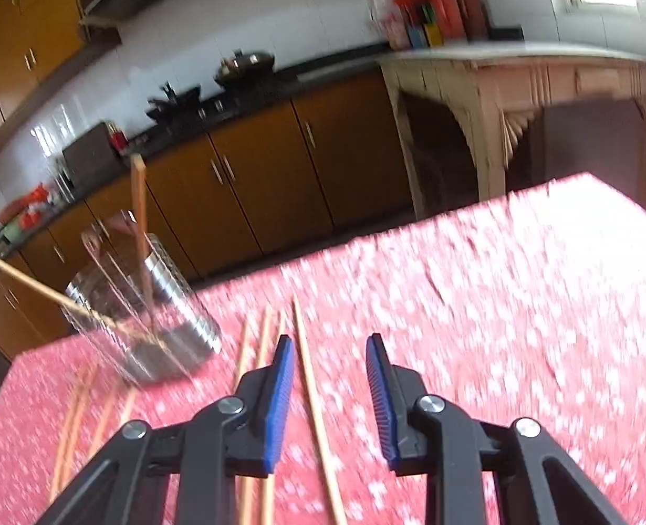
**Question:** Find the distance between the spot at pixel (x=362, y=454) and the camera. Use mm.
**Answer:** ~206 mm

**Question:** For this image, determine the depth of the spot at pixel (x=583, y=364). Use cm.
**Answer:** ~19.1 cm

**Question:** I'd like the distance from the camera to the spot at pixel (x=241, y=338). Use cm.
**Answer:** ~34.4 cm

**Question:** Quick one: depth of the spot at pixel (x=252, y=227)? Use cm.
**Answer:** ~153.7 cm

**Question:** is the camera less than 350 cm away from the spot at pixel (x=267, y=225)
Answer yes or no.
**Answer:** yes

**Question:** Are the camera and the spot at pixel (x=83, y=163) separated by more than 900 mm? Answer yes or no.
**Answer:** yes

